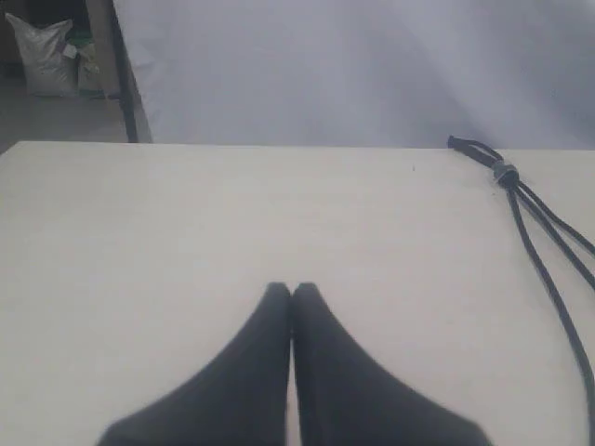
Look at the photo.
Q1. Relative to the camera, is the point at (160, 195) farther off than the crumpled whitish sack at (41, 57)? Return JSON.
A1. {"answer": false}

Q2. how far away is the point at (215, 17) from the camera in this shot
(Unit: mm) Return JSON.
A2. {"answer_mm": 883}

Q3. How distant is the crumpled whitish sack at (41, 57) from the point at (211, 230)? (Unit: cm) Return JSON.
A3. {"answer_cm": 319.4}

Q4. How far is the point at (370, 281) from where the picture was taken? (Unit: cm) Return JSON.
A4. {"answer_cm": 41.6}

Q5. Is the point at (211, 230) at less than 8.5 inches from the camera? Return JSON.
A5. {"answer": false}

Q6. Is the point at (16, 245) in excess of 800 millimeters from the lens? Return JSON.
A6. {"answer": false}

